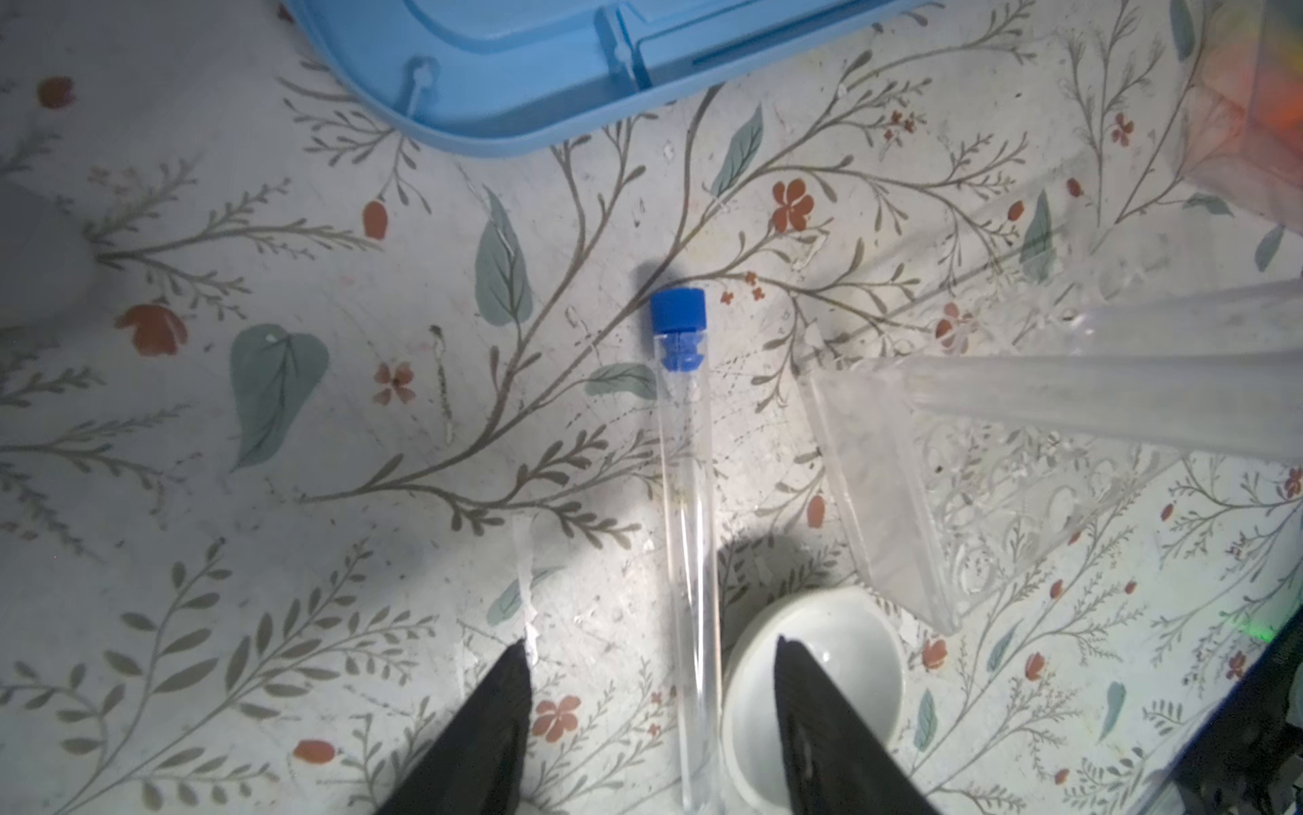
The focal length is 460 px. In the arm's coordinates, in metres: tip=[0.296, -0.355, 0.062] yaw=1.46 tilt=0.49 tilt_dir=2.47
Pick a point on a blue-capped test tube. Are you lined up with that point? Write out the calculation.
Blue-capped test tube: at (681, 303)
Where the gripper would land: (605, 580)
Offset right in the picture ≈ 0.018 m
Offset up in the picture ≈ 0.075 m
Picture right, in the arm's axes = (cos(yaw), sin(yaw)) = (cos(1.46), sin(1.46)) = (0.111, 0.994)
Picture up, in the arm's axes = (-sin(yaw), cos(yaw)) = (-0.994, 0.111)
Move = offset right × picture right + offset up × picture up = 0.018 × (0.111, 0.994) + 0.075 × (-0.994, 0.111) = (-0.073, 0.026) m
Goal = tip + move = (0.296, -0.355) + (-0.073, 0.026) = (0.223, -0.329) m
Length of the move = √((-0.073)² + 0.026²) = 0.077 m
Lined up (within 0.02 m)? 0.077 ≥ 0.02, so no
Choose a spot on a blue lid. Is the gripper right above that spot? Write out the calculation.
Blue lid: at (491, 77)
Where the gripper would land: (605, 580)
Offset right in the picture ≈ -0.030 m
Offset up in the picture ≈ 0.127 m
Picture right, in the arm's axes = (cos(yaw), sin(yaw)) = (cos(1.46), sin(1.46)) = (0.111, 0.994)
Picture up, in the arm's axes = (-sin(yaw), cos(yaw)) = (-0.994, 0.111)
Move = offset right × picture right + offset up × picture up = -0.030 × (0.111, 0.994) + 0.127 × (-0.994, 0.111) = (-0.130, -0.016) m
Goal = tip + move = (0.296, -0.355) + (-0.130, -0.016) = (0.166, -0.371) m
Length of the move = √((-0.130)² + (-0.016)²) = 0.131 m
Lined up (within 0.02 m)? 0.131 ≥ 0.02, so no
